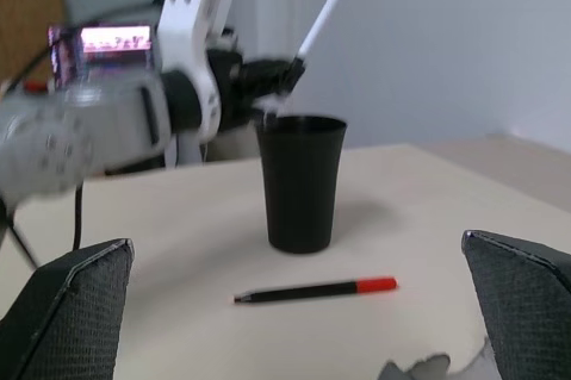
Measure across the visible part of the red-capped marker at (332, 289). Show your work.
Actual size ~ 12.9 cm
Edges: (234, 299), (396, 283)
Apparent size = sqrt((396 - 234)**2 + (299 - 283)**2) = 163 px
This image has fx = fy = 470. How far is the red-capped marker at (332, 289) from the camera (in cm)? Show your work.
Distance from the camera = focal length * actual size / apparent size = 470 * 12.9 / 163 = 37.2 cm
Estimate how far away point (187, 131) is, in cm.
32.9
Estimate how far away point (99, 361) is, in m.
0.08
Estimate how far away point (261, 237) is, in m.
0.46
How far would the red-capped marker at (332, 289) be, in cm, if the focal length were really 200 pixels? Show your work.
Distance from the camera = focal length * actual size / apparent size = 200 * 12.9 / 163 = 15.8 cm
